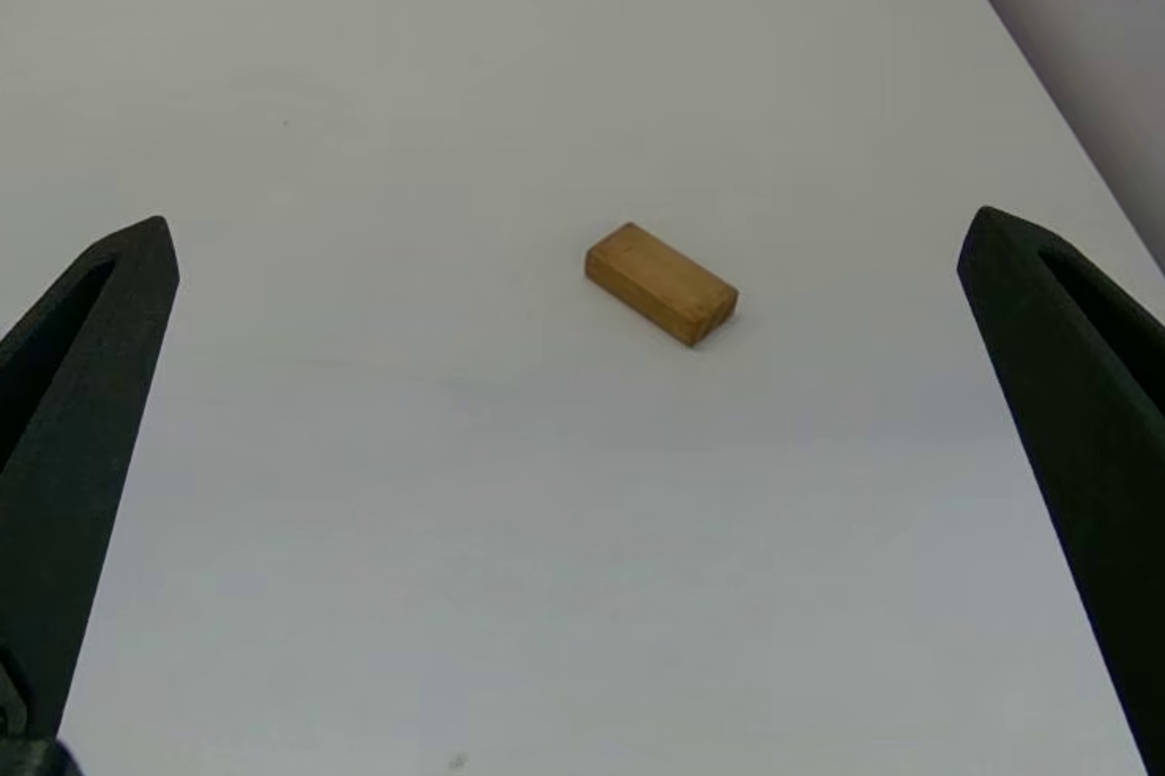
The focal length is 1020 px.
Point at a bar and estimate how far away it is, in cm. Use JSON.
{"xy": [662, 284], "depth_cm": 39.5}
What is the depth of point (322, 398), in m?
0.371
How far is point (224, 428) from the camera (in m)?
0.360
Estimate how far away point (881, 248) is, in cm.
43.0
